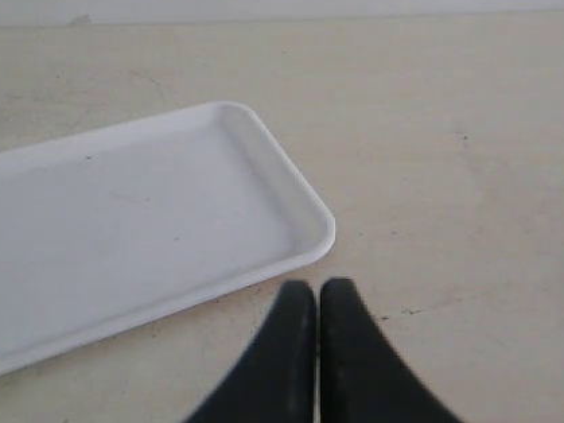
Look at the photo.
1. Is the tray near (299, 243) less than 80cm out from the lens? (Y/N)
Y
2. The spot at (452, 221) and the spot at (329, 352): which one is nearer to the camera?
the spot at (329, 352)
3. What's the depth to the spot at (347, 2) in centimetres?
around 63.9cm
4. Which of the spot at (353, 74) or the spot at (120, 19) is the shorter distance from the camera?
the spot at (353, 74)
